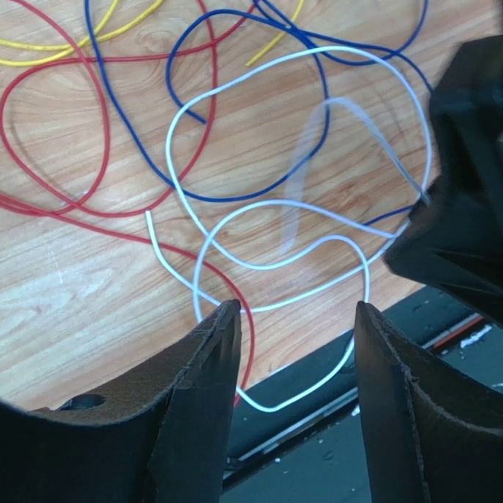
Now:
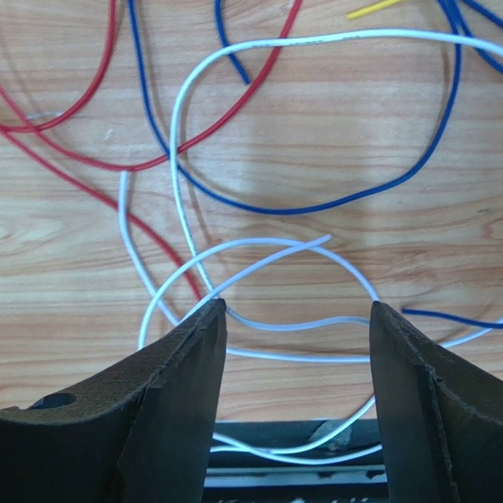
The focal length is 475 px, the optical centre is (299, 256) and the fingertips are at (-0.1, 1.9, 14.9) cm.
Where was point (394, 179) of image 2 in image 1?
[314, 148]
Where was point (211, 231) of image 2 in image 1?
[217, 229]
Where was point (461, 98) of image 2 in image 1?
[330, 86]
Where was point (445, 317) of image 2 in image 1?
[386, 215]
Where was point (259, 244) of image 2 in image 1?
[251, 224]
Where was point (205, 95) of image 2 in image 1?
[180, 141]
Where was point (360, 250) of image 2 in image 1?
[316, 200]
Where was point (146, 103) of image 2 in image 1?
[146, 159]
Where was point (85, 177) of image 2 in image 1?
[119, 227]
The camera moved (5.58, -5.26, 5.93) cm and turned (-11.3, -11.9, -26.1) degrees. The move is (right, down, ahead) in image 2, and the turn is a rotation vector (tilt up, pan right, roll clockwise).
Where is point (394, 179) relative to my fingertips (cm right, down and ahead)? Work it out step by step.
Match in image 1: (314, 148)
Lens distortion: small
Corrected for the turn = (314, 148) rotated by (11.3, 11.9, 26.1) degrees = (490, 84)
Parallax in x = 490 - 394 = 96 px
Pixels from centre = 490 - 299 = 191 px
Depth = (focal length · move right - pixels from centre · move ahead) / parallax = (475 · 5.58 - 191 · 5.93) / 96 = (2650.5 - 1132.63) / 96 = 1517.87 / 96 = 15.8 cm
Right of the camera = (x - centre x) · depth / focal length = (394 - 299) · 15.8 / 475 = 3.2 cm
Down from the camera = (y - centre y) · depth / focal length = (179 - 256) · 15.8 / 475 = -2.6 cm
Offset = (right, down, depth) - fingertips = (3.2, -2.6, 15.8) - (-0.1, 1.9, 14.9) = (3.3, -4.5, 0.9) cm
Between the fingers? no
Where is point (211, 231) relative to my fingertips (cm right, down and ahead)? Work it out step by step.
Match in image 1: (217, 229)
Lens distortion: small
Corrected for the turn = (217, 229) rotated by (11.3, 11.9, 26.1) degrees = (354, 124)
Parallax in x = 354 - 211 = 143 px
Pixels from centre = 354 - 299 = 55 px
Depth = (focal length · move right - pixels from centre · move ahead) / parallax = (475 · 5.58 - 55 · 5.93) / 143 = (2650.5 - 326.15) / 143 = 2324.35 / 143 = 16.3 cm
Right of the camera = (x - centre x) · depth / focal length = (211 - 299) · 16.3 / 475 = -3.0 cm
Down from the camera = (y - centre y) · depth / focal length = (231 - 256) · 16.3 / 475 = -0.9 cm
Offset = (right, down, depth) - fingertips = (-3.0, -0.9, 16.3) - (-0.1, 1.9, 14.9) = (-2.9, -2.8, 1.4) cm
Between the fingers? no
